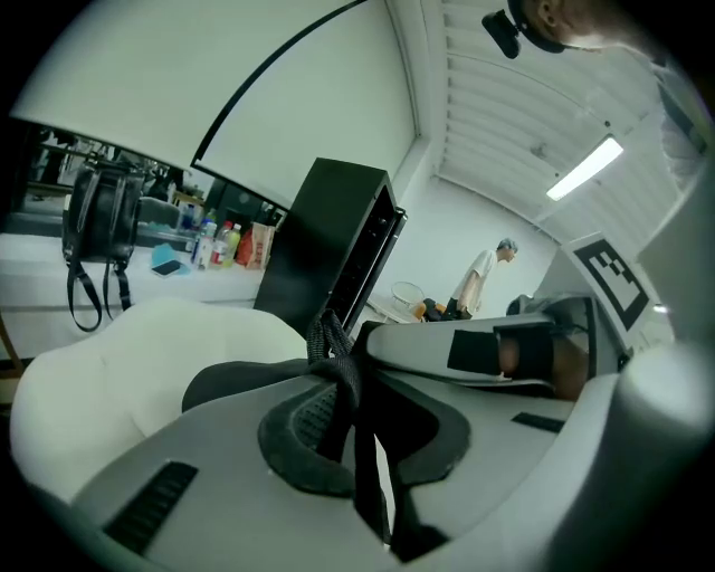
Q: Say how much deeper the surface at column 418, row 197 sits than the surface at column 482, row 337. Don't use digits.
A: Two hundred thirty-two centimetres.
Q: Is distance camera to the surface at column 398, row 283 smaller than 500 centimetres? Answer yes or no.
A: Yes.
Q: What is the depth value of the surface at column 459, row 250? Don't use digits.
A: Two hundred forty-four centimetres.
Q: Is the surface at column 391, row 180 or is the surface at column 390, row 332 the farther one from the camera?
A: The surface at column 391, row 180.
Q: Estimate, in the real 3D scene, the distance from the surface at column 229, row 175 to the surface at column 391, row 180. Don't use digits.
A: One hundred seventy-eight centimetres.
Q: Let me know the depth of the surface at column 229, row 175. Don't use digits.
A: Fifty-four centimetres.
